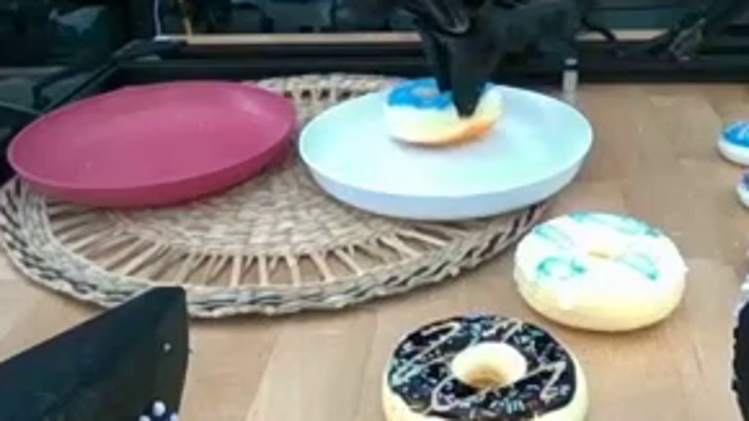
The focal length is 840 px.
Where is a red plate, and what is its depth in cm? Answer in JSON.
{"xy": [151, 138], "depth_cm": 61.9}
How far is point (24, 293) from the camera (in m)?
0.456
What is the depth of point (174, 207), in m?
0.530
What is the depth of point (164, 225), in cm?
51.0
